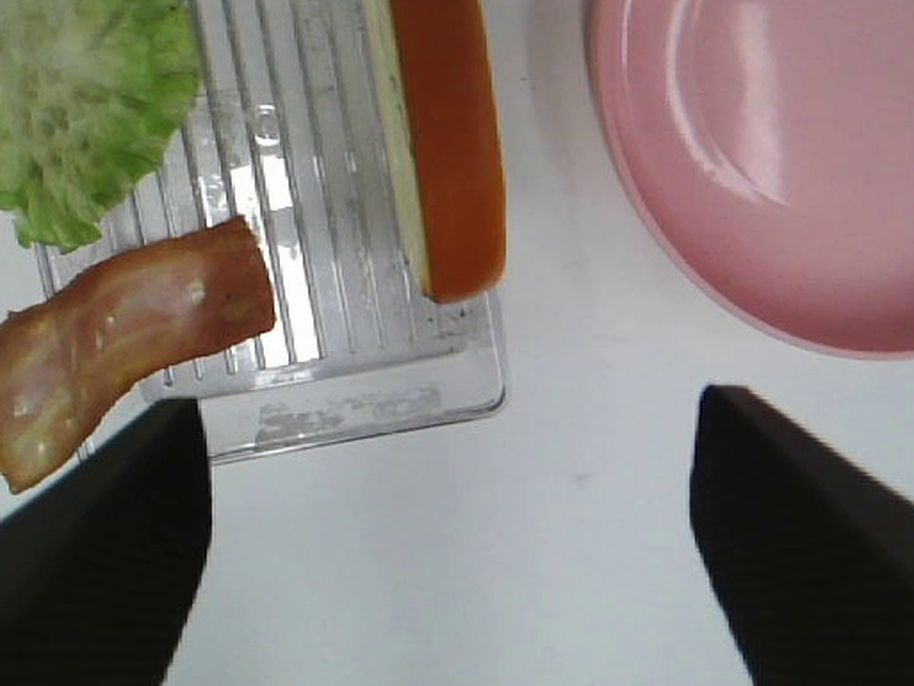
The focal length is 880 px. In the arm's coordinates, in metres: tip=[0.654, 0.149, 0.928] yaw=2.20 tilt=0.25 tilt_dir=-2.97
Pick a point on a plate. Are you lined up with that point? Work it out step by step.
Plate: pixel (807, 8)
Spot straight below the gripper: (373, 233)
Offset right in the image ≈ 0.155 m
Offset up in the image ≈ 0.082 m
Image right, in the arm's axes = (cos(yaw), sin(yaw)) = (cos(2.20), sin(2.20)) = (-0.589, 0.808)
Image up, in the arm's axes = (-sin(yaw), cos(yaw)) = (-0.808, -0.589)
Move = offset right × image right + offset up × image up = 0.155 × (-0.589, 0.808) + 0.082 × (-0.808, -0.589) = (-0.158, 0.077) m
Target = tip + move = (0.654, 0.149) + (-0.158, 0.077) = (0.496, 0.226) m
Length of the move = √((-0.158)² + 0.077²) = 0.176 m
Lined up (within 0.02 m)? 0.176 ≥ 0.02, so no
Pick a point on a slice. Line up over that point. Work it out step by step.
Slice: pixel (161, 305)
Spot straight below the gripper: (373, 233)
Offset right in the image ≈ -0.073 m
Offset up in the image ≈ -0.024 m
Image right, in the arm's axes = (cos(yaw), sin(yaw)) = (cos(2.20), sin(2.20)) = (-0.589, 0.808)
Image up, in the arm's axes = (-sin(yaw), cos(yaw)) = (-0.808, -0.589)
Move = offset right × image right + offset up × image up = -0.073 × (-0.589, 0.808) + (-0.024) × (-0.808, -0.589) = (0.062, -0.045) m
Target = tip + move = (0.654, 0.149) + (0.062, -0.045) = (0.716, 0.104) m
Length of the move = √(0.062² + (-0.045)²) = 0.077 m
Lined up before the move (within 0.02 m)? 0.077 ≥ 0.02, so no
